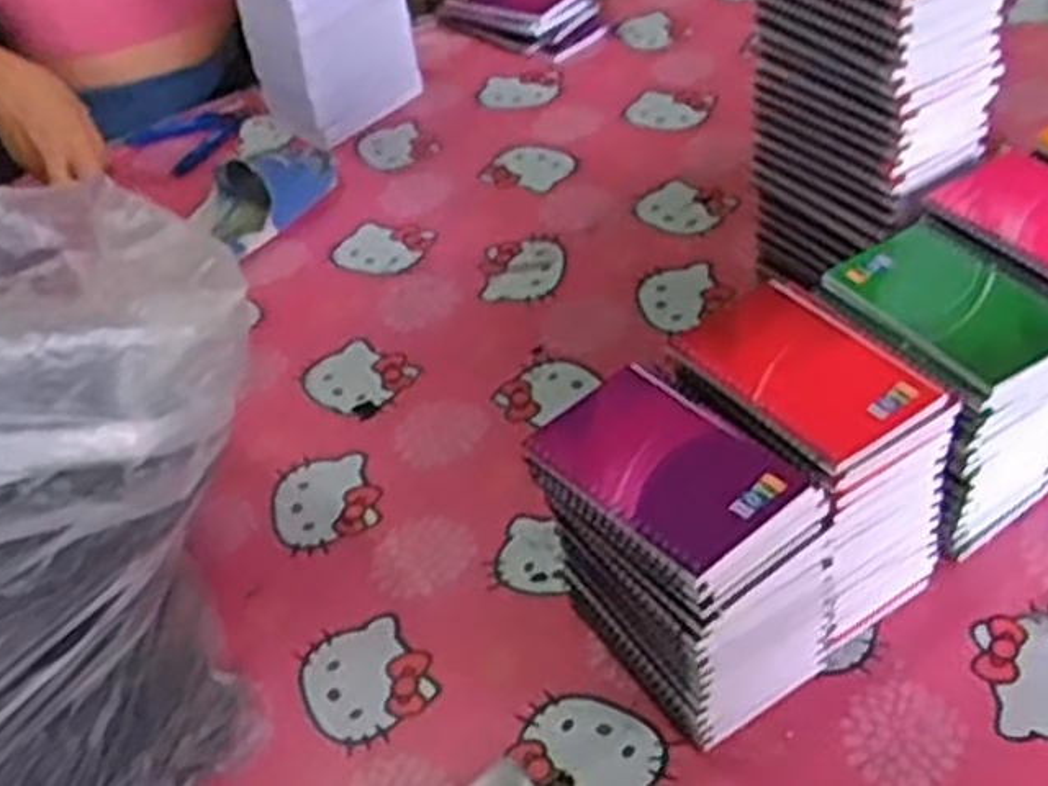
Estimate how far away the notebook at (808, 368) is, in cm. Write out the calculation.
Edge pixels: (671, 343), (945, 406)
Real span: about 15.0 cm
Apparent span = sqrt((945 - 671)^2 + (406 - 343)^2) = 281 px
Focal length: about 1220 px
Depth = focal length * real span / apparent span = 1220 * 15.0 / 281 = 65.1 cm
